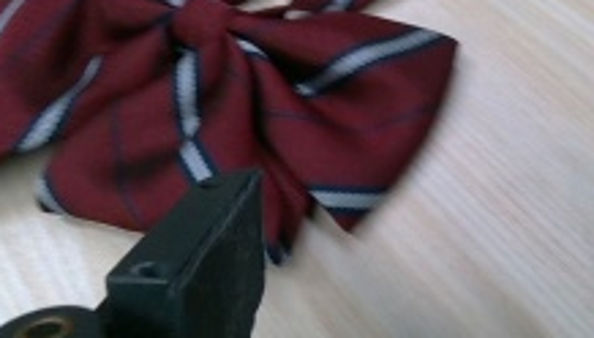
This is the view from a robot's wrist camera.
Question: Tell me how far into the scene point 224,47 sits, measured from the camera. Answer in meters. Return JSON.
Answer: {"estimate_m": 0.157}

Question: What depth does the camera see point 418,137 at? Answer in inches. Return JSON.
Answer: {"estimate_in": 5.8}

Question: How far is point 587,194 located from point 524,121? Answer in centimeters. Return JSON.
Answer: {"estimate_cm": 2.5}

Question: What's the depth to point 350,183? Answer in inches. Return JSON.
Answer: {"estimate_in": 5.7}

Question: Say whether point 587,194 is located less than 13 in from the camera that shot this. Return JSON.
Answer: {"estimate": true}

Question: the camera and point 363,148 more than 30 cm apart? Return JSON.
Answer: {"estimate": false}

